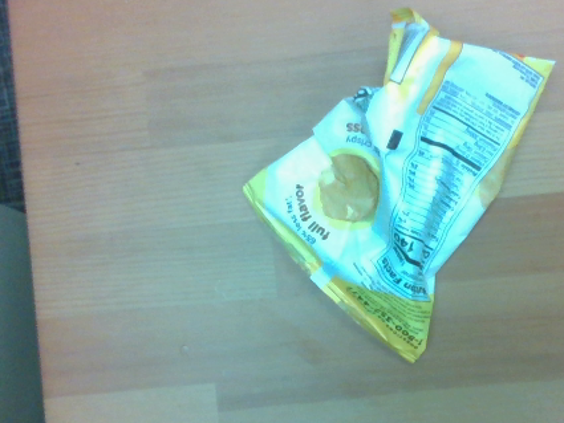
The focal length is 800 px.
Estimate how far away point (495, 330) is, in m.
0.418
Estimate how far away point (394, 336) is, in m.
0.403
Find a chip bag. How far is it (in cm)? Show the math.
Position in the image: (408, 194)
Opposite edges: (323, 291), (443, 37)
Span in the image = √((443 − 323)² + (291 − 37)²) = 281 px
Physical span ≈ 13.6 cm
Depth = focal length × physical span ÷ span in the image = 800 × 13.6 ÷ 281 = 38.7 cm
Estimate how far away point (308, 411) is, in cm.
41.8
